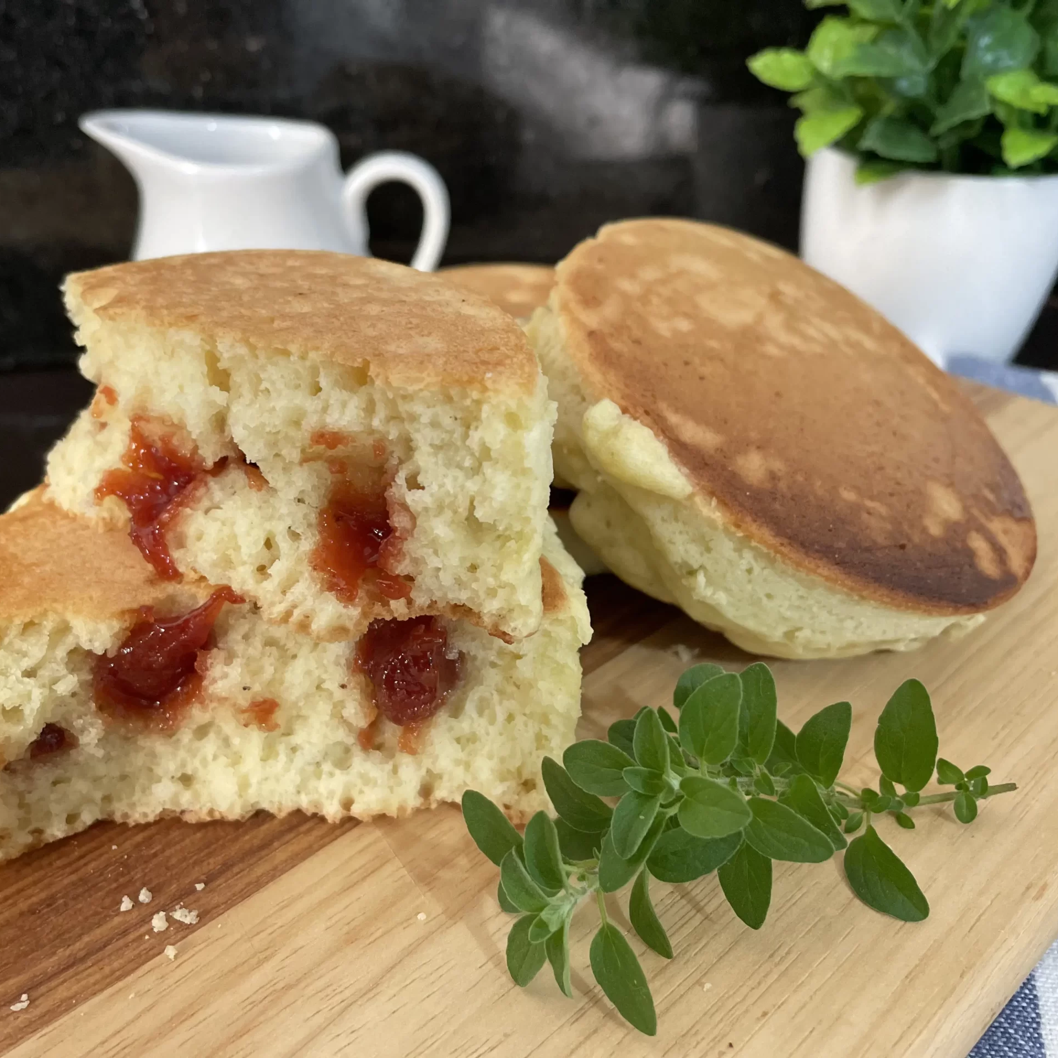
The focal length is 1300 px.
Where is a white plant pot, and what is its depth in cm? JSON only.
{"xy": [944, 248], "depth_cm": 30.8}
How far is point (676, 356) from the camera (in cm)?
21.2
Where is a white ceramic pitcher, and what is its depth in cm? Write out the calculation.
Position in the image: (258, 184)
Endpoints: (85, 133), (449, 215)
Apparent span = sqrt((449 - 85)**2 + (215 - 133)**2) = 373 px
Actual span ~ 8.2 cm
Distance = focal length * actual span / apparent span = 1300 * 8.2 / 373 = 28.6 cm
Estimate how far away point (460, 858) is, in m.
0.185
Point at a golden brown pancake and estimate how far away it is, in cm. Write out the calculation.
Position in the image: (797, 415)
Endpoints: (581, 246), (1021, 584)
Apparent span = sqrt((1021 - 581)**2 + (584 - 246)**2) = 555 px
Actual span ~ 9.2 cm
Distance = focal length * actual span / apparent span = 1300 * 9.2 / 555 = 21.5 cm
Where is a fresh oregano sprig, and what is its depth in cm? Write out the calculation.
Position in the image: (707, 820)
Endpoints: (500, 883), (982, 765)
Apparent span = sqrt((982 - 500)**2 + (883 - 765)**2) = 496 px
Actual span ~ 6.3 cm
Distance = focal length * actual span / apparent span = 1300 * 6.3 / 496 = 16.5 cm
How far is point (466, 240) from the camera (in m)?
0.371
